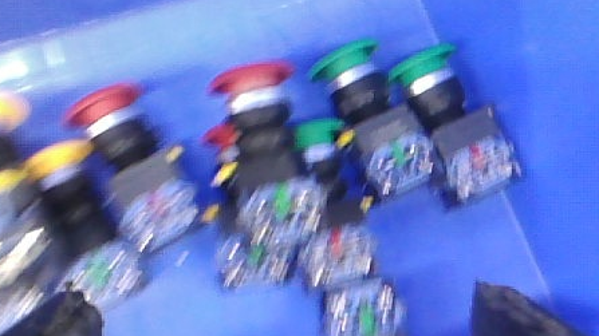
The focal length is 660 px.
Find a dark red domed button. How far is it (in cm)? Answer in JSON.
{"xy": [111, 98], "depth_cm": 30.4}
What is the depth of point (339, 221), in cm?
30.5
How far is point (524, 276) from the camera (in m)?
0.34
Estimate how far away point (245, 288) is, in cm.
32.0
